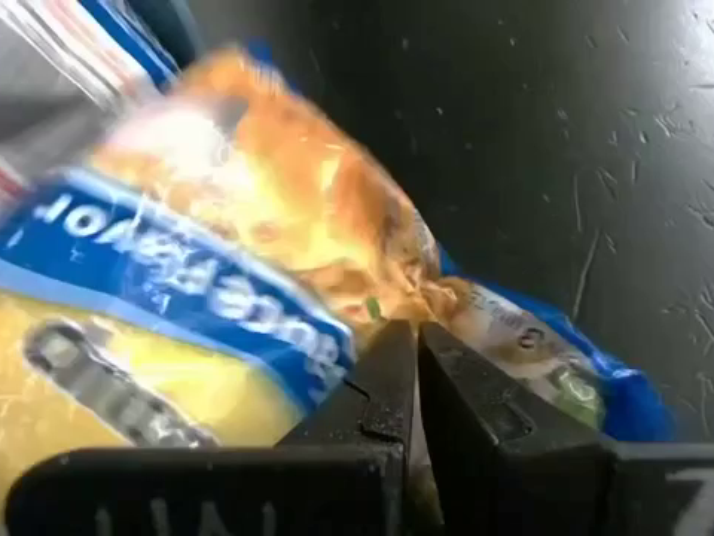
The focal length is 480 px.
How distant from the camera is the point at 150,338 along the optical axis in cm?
8.7

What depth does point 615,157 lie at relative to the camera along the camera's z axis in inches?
7.42

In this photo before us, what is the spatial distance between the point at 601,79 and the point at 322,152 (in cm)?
15.4

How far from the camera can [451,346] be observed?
9.0 centimetres

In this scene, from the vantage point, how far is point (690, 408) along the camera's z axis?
0.158 metres

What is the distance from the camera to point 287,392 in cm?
9.1

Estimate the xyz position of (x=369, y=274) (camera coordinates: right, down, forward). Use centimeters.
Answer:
(0.3, 0.1, 10.6)

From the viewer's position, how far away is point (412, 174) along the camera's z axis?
188 mm

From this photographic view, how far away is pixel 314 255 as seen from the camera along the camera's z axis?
10.1 cm

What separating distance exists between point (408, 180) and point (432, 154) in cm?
1.5

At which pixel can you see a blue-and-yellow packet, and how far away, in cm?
(350, 283), 10.3 cm

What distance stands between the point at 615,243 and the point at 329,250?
127 millimetres

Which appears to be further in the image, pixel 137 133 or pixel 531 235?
pixel 531 235

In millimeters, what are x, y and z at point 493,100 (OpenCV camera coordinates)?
(57, -69, 198)

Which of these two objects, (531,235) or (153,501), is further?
(531,235)

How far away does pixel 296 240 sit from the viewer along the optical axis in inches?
3.94

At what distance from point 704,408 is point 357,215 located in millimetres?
140

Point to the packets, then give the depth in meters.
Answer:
(201, 300), 0.090 meters
